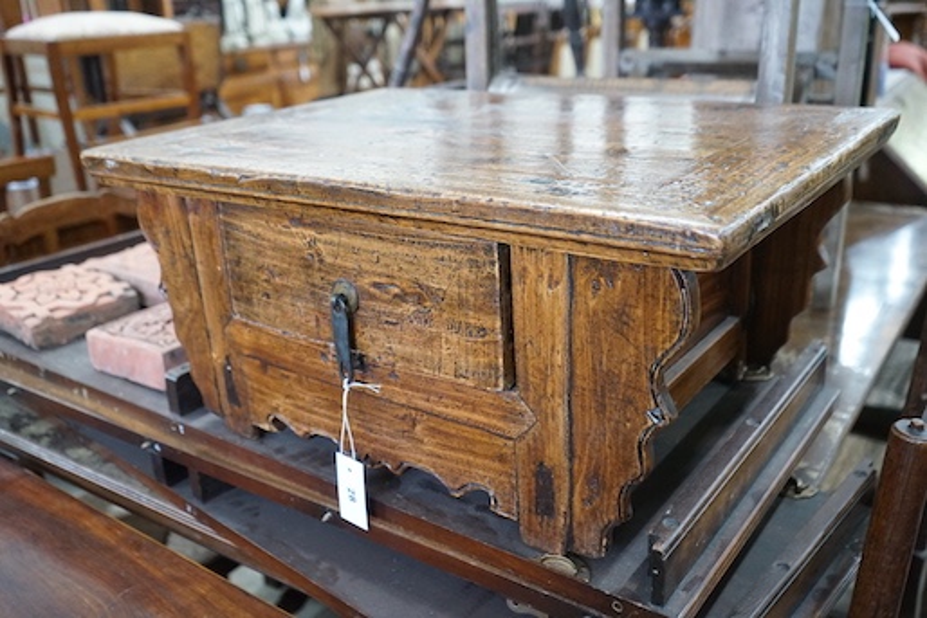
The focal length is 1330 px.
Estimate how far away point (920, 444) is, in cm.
89.8
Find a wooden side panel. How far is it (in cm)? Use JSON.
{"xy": [541, 391], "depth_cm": 93.6}
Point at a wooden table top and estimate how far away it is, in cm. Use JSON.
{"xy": [523, 163], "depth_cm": 98.7}
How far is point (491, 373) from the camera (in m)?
0.959
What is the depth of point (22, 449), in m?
1.348
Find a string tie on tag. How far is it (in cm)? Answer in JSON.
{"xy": [345, 411], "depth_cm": 104.8}
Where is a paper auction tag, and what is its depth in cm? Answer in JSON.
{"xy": [350, 490], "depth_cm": 106.6}
